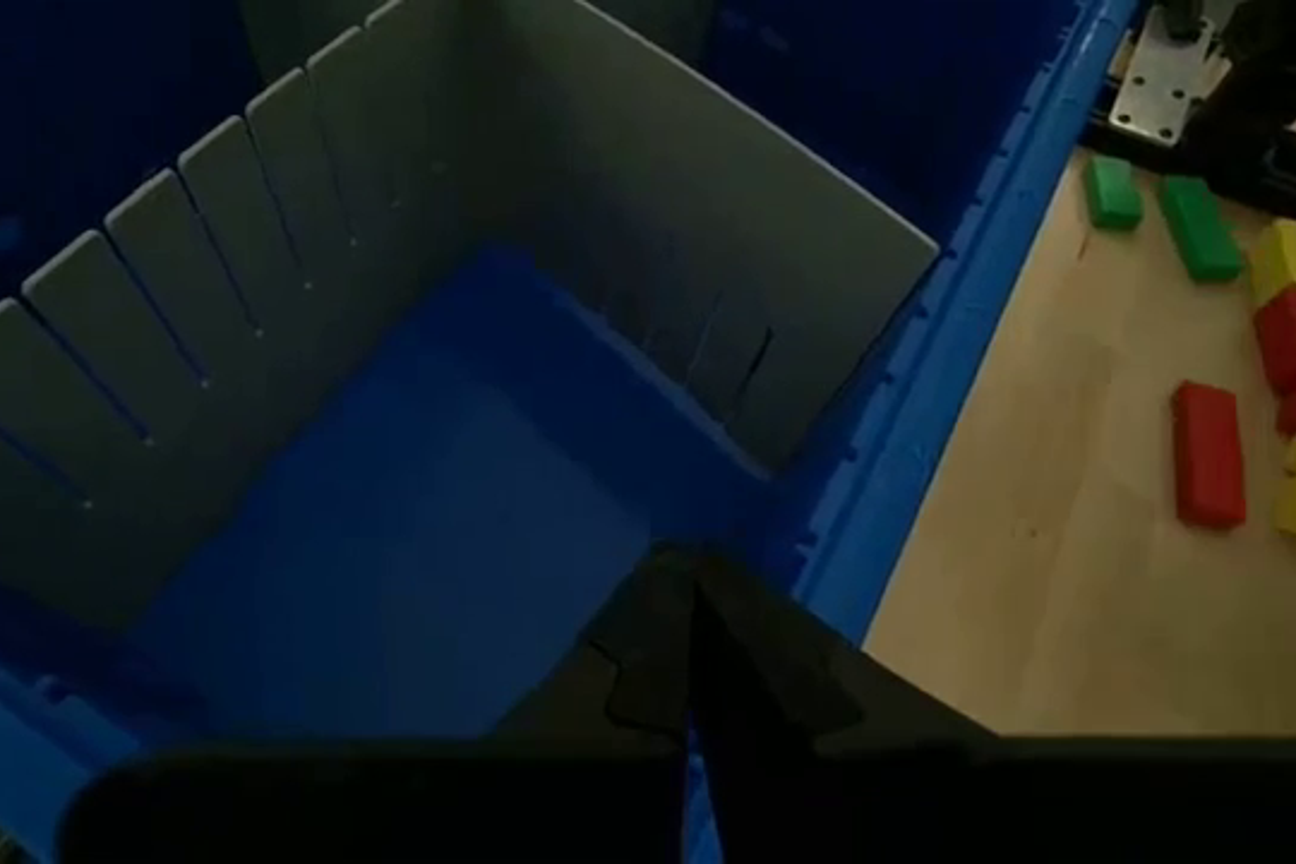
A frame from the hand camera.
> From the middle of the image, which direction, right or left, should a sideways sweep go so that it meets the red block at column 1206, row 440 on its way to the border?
right
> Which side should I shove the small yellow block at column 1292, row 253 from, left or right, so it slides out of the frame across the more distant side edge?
right
